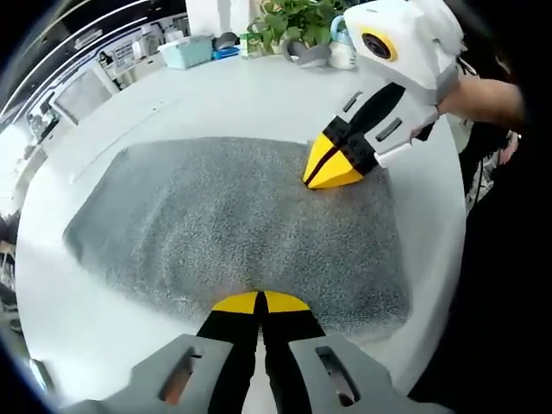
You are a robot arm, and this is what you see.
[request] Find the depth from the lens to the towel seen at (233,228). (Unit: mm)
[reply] The towel seen at (233,228) sits about 150 millimetres away.
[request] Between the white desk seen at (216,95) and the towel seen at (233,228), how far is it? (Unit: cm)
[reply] Just about 29.6 centimetres.
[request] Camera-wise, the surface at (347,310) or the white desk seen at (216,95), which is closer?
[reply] It's the surface at (347,310).
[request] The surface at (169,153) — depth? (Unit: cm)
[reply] Approximately 21.0 centimetres.
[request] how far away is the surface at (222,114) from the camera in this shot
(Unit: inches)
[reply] Roughly 10.1 inches.
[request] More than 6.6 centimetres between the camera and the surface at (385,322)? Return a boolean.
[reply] True
